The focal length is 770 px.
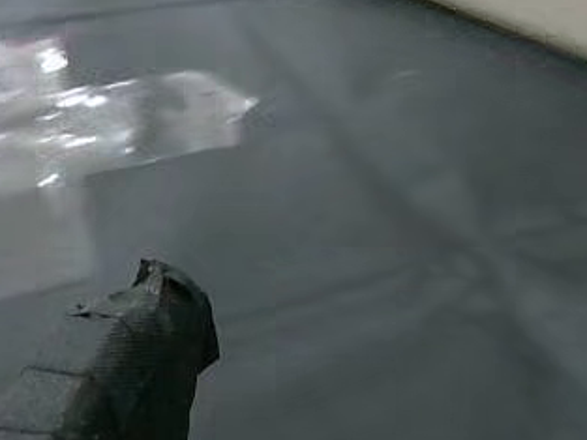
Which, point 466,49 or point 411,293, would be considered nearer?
point 411,293

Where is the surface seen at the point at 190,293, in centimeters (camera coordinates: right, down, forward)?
(-1.3, 0.9, 10.2)

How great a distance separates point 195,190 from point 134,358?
0.140 meters

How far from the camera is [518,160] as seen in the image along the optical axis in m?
0.223

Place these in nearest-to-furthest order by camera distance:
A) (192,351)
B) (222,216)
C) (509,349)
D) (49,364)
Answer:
(49,364), (192,351), (509,349), (222,216)

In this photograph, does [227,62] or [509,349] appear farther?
[227,62]

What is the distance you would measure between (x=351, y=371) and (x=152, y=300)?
7.8 cm

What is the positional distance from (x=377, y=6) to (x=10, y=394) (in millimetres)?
283

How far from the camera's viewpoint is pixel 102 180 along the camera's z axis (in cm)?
22.9

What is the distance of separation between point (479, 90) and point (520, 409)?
0.453 ft

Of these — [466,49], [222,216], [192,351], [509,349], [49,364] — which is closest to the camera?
[49,364]

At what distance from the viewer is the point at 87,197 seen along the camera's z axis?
0.730ft

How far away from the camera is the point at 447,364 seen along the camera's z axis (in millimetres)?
161

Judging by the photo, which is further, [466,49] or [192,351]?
[466,49]

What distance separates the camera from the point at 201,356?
0.346ft

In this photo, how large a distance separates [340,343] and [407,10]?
20.0cm

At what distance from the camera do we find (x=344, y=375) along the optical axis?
0.524ft

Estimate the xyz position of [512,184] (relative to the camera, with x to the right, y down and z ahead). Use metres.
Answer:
(0.062, -0.010, 0.213)

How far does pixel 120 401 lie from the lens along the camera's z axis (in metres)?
0.079

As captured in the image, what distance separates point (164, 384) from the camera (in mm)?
90

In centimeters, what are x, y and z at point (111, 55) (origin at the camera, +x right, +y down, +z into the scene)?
(-6.6, -6.1, 29.7)

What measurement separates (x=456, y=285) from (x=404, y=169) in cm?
5.1

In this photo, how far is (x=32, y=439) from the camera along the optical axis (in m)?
0.069
